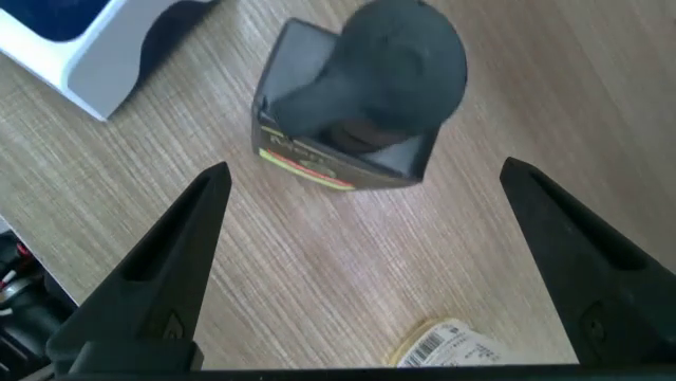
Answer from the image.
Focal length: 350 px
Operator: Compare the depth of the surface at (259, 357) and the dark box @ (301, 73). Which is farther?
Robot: the surface at (259, 357)
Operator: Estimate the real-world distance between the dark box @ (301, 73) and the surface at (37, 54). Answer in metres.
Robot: roughly 0.110 metres
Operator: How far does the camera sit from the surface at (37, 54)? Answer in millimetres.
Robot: roughly 133 millimetres
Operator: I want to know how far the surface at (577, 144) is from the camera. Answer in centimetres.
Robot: roughly 24.3 centimetres
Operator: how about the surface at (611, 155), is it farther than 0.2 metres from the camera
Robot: yep
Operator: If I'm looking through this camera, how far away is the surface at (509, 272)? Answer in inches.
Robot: roughly 9.4 inches
